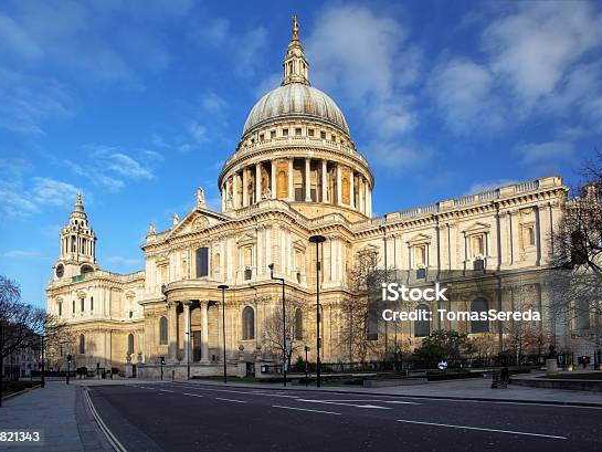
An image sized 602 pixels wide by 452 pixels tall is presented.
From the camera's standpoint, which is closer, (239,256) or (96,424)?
(96,424)

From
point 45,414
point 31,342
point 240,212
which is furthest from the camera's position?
point 240,212

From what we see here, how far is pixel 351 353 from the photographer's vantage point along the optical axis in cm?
6575

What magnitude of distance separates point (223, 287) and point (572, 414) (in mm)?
42964

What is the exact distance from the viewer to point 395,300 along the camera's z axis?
202ft

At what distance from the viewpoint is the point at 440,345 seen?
4893 centimetres

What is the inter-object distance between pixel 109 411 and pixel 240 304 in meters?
43.6

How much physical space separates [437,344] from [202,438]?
38184mm

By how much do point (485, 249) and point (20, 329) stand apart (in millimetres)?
46867

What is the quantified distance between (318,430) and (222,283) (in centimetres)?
5386

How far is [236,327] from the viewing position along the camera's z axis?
6640 centimetres

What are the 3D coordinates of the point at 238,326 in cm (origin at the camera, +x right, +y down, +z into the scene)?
(-705, 1127, 6640)

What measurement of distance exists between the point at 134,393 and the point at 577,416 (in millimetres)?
27124

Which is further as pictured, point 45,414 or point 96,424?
point 45,414

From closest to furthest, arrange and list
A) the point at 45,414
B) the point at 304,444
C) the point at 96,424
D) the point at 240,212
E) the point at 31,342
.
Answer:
the point at 304,444 < the point at 96,424 < the point at 45,414 < the point at 31,342 < the point at 240,212

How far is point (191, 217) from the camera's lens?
7298 cm

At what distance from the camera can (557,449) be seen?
1028 centimetres

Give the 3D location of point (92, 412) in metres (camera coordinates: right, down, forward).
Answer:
(-7.63, 6.83, 21.73)

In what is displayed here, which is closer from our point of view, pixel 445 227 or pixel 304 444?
pixel 304 444

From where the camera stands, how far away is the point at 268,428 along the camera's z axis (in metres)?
14.8

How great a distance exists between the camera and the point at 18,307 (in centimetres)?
6513

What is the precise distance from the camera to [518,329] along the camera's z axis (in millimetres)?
53576

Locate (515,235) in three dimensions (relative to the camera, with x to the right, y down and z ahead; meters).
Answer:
(21.86, 1.02, 60.11)
